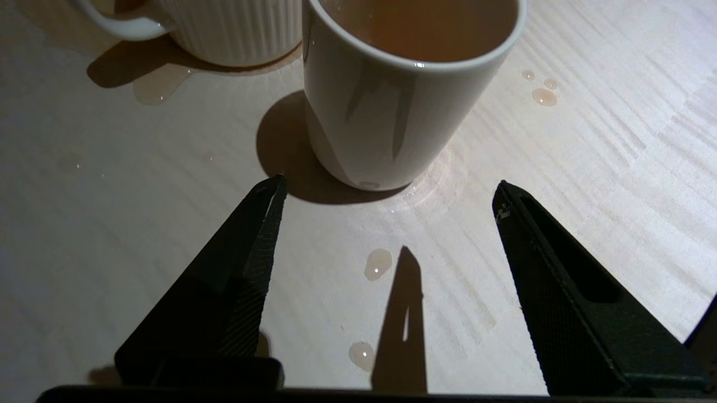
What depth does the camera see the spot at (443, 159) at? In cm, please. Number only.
22.2
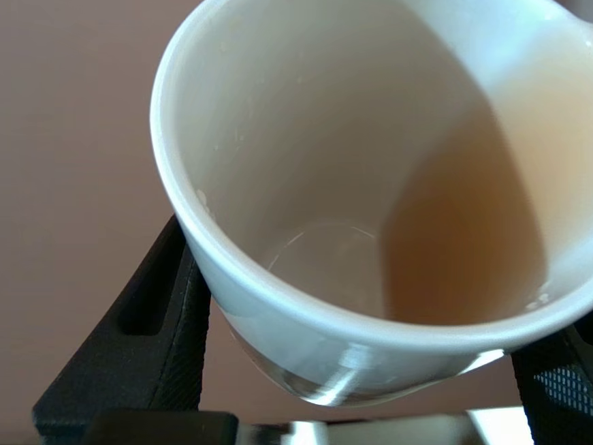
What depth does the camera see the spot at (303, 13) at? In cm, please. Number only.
11.2
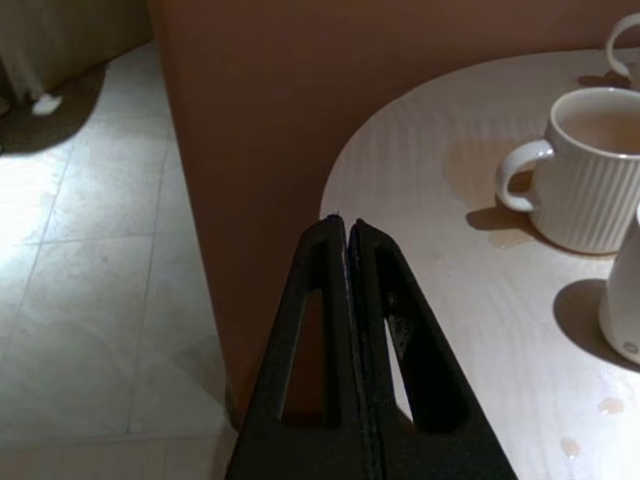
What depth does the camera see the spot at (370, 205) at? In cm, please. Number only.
57.3
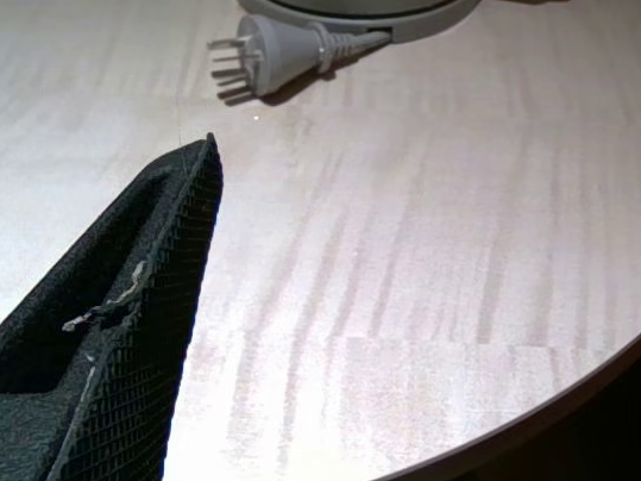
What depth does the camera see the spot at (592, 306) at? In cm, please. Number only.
27.4
